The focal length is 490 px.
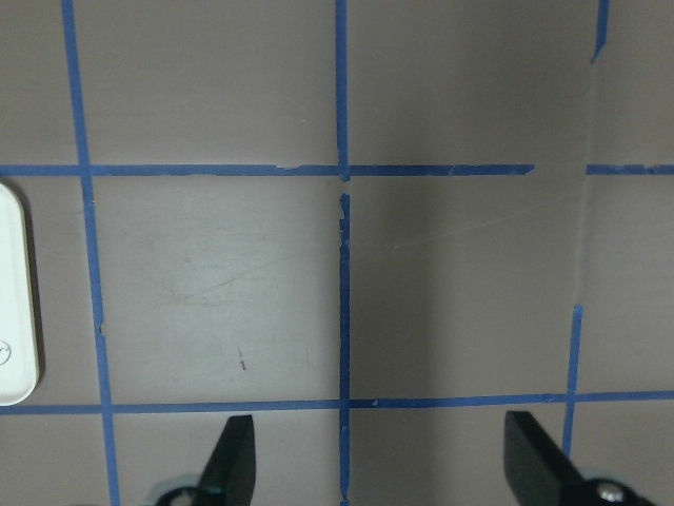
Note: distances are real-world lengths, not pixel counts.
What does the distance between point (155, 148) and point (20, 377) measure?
0.27 metres

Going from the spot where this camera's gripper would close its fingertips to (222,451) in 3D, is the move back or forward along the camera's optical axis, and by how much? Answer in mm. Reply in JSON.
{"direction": "back", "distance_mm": 34}

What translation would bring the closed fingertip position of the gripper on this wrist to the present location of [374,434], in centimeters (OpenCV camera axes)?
(2.4, 13.2, 35.5)

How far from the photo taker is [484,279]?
0.49m

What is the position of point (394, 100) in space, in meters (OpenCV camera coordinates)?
(0.051, -0.144, 0.457)

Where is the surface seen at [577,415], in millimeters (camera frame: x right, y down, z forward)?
(255, 173, 523)

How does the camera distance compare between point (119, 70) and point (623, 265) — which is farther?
point (623, 265)

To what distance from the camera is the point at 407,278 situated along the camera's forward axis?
48.8 centimetres

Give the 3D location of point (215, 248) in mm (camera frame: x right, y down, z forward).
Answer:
(-120, -7, 472)

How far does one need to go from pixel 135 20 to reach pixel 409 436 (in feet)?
1.58

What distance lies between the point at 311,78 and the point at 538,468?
1.310 feet

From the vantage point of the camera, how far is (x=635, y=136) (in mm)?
475

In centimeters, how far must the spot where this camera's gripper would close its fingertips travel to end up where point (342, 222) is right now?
32.7

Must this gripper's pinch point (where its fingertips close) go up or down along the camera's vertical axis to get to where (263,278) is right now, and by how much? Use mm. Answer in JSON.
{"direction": "up", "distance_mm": 34}

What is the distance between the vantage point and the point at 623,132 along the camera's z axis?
474 millimetres

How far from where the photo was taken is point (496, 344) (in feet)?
1.66

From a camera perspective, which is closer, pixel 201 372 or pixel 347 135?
pixel 347 135

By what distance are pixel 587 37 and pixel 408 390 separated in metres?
0.38

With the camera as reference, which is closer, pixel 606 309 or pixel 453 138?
pixel 453 138

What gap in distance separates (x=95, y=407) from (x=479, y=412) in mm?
396

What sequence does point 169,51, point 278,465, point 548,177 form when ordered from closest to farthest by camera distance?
1. point 169,51
2. point 548,177
3. point 278,465

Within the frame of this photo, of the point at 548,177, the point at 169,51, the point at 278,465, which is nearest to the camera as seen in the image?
the point at 169,51

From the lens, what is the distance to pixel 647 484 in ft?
1.78

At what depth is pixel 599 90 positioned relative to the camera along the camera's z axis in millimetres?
466

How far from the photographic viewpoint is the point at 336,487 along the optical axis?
52.3cm

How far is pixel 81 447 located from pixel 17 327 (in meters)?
0.14

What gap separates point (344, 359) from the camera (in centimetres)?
49.9
